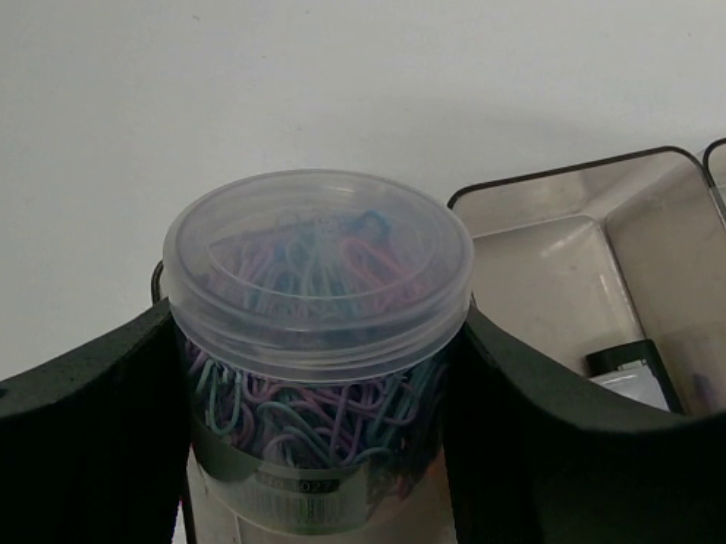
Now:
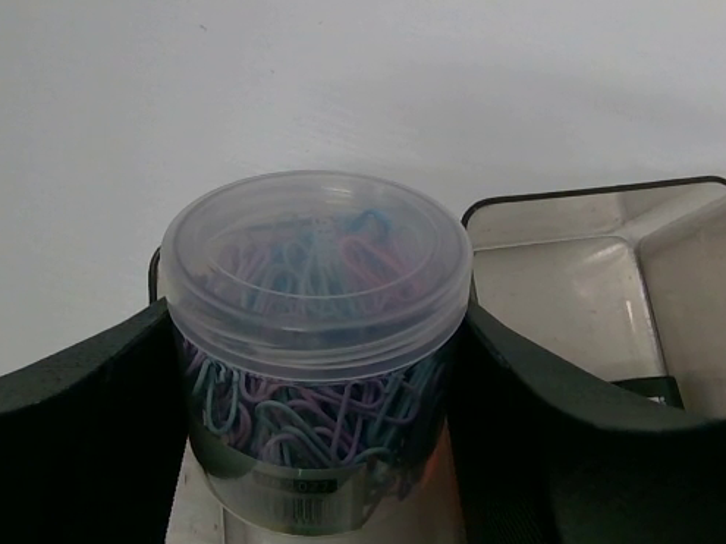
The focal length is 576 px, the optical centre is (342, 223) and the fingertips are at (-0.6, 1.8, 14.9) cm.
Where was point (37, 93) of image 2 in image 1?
[31, 84]
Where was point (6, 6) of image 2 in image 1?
[1, 2]
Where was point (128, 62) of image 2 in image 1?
[121, 53]
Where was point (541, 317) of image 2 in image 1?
[522, 296]
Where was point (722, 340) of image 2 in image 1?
[692, 301]
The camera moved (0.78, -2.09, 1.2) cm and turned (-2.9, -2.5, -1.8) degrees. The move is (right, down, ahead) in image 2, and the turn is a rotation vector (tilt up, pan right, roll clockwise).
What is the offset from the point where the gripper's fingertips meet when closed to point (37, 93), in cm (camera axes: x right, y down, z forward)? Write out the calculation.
In image 1: (31, 84)
Lens distortion: small
With the camera's turn undone = (31, 84) rotated by (2.9, 2.5, 1.8) degrees = (64, 47)
Disparity in y = 47 - 93 = -46 px
Pixels from centre = 47 - 223 = -176 px
Depth = (focal length * move down - pixels from centre * move ahead) / disparity = (576 * (-2.09) - (-176) * 1.2) / (-46) = (-1203.84 - (-211.2)) / (-46) = -992.64 / (-46) = 21.6 cm
Right of the camera = (x - centre x) * depth / focal length = (37 - 342) * 21.6 / 576 = -11.4 cm
Down from the camera = (y - centre y) * depth / focal length = (93 - 223) * 21.6 / 576 = -4.9 cm
From the fingertips = (right, down, depth) - fingertips = (-11.4, -4.9, 21.6) - (-0.6, 1.8, 14.9) = (-10.8, -6.7, 6.7) cm
Would closing now pinch that exact spot? no
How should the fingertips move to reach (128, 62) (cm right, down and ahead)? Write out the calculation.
In image 1: (121, 53)
Lens distortion: small
With the camera's turn undone = (121, 53) rotated by (2.9, 2.5, 1.8) degrees = (152, 17)
Disparity in y = 17 - 62 = -45 px
Pixels from centre = 17 - 223 = -206 px
Depth = (focal length * move down - pixels from centre * move ahead) / disparity = (576 * (-2.09) - (-206) * 1.2) / (-45) = (-1203.84 - (-247.2)) / (-45) = -956.64 / (-45) = 21.3 cm
Right of the camera = (x - centre x) * depth / focal length = (128 - 342) * 21.3 / 576 = -7.9 cm
Down from the camera = (y - centre y) * depth / focal length = (62 - 223) * 21.3 / 576 = -6.0 cm
From the fingertips = (right, down, depth) - fingertips = (-7.9, -6.0, 21.3) - (-0.6, 1.8, 14.9) = (-7.3, -7.8, 6.4) cm
Would closing now pinch that exact spot? no
